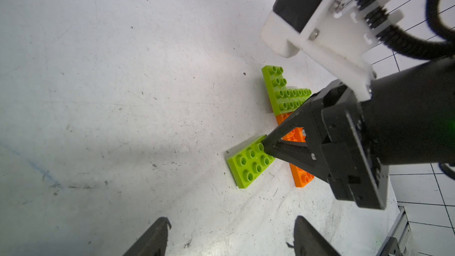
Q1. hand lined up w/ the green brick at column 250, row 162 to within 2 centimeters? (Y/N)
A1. N

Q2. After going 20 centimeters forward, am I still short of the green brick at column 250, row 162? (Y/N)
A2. N

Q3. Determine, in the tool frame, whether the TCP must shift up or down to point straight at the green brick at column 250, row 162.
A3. down

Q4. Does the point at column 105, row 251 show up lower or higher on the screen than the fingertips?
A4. lower

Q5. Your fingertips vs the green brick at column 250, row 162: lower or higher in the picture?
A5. lower

